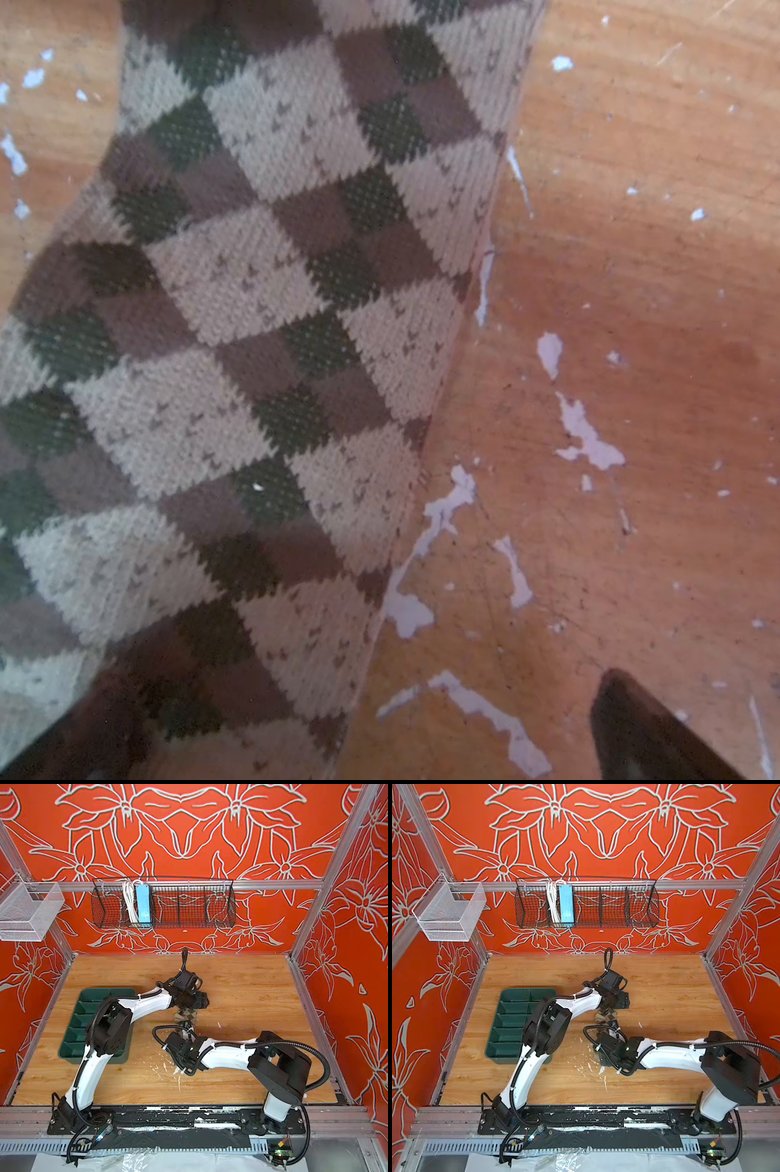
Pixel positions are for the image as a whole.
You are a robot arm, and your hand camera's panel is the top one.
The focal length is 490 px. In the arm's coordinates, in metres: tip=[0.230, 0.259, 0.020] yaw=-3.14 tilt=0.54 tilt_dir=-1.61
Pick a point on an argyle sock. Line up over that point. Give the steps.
Argyle sock: at (229, 360)
Where the gripper would land: (360, 677)
Offset right in the image ≈ -0.028 m
Offset up in the image ≈ 0.062 m
Image right, in the arm's axes = (cos(yaw), sin(yaw)) = (cos(-3.14), sin(-3.14)) = (-1.000, -0.002)
Image up, in the arm's axes = (-sin(yaw), cos(yaw)) = (0.002, -1.000)
Move = offset right × image right + offset up × image up = -0.028 × (-1.000, -0.002) + 0.062 × (0.002, -1.000) = (0.028, -0.062) m
New position = tip + move = (0.230, 0.259) + (0.028, -0.062) = (0.258, 0.197) m
Length of the move = √(0.028² + (-0.062)²) = 0.068 m
Already lined up (within 0.02 m)? 0.068 ≥ 0.02, so no
